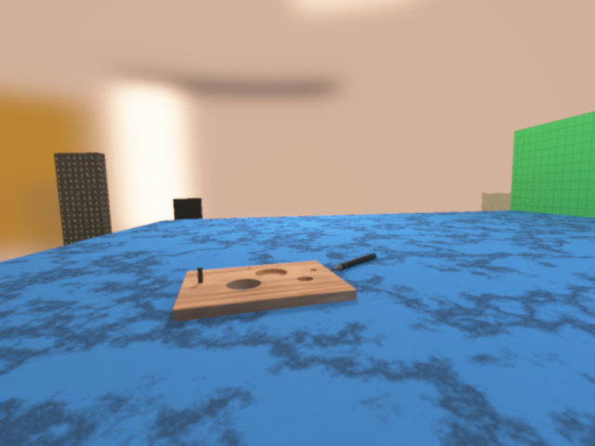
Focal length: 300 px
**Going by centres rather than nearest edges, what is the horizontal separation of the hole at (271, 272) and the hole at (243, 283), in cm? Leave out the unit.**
5

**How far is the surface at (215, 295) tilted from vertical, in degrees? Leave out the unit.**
90

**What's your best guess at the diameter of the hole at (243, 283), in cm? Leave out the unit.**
4

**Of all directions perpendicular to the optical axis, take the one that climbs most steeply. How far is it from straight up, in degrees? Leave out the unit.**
6

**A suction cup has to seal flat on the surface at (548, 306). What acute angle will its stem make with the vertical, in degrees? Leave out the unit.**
0

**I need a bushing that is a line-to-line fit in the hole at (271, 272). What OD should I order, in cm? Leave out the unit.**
4

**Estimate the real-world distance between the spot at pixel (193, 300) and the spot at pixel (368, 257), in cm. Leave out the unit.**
25

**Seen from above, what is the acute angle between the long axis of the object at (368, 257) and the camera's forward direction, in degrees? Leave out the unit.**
44

